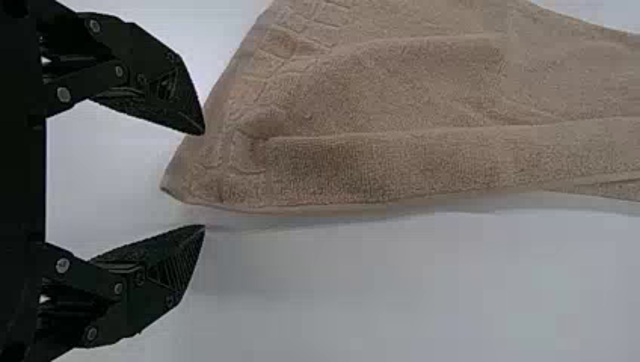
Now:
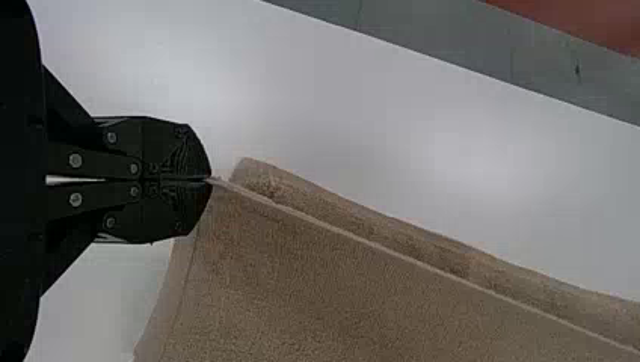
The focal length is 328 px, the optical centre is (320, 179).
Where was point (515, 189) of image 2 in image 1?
out of view
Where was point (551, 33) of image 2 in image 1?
out of view
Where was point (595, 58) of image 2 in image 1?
out of view
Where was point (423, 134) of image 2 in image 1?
out of view
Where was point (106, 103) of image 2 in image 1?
out of view
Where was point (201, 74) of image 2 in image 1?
out of view
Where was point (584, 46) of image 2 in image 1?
out of view
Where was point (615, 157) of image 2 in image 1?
out of view
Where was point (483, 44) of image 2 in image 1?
out of view
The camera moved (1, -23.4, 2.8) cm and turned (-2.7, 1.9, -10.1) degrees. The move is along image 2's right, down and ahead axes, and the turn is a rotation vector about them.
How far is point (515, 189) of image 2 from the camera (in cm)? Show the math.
Same point in image 1: out of view, so can't triangulate
Depth ≈ 33.3 cm
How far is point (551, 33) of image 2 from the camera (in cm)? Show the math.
Same point in image 1: out of view, so can't triangulate
Depth ≈ 188.2 cm
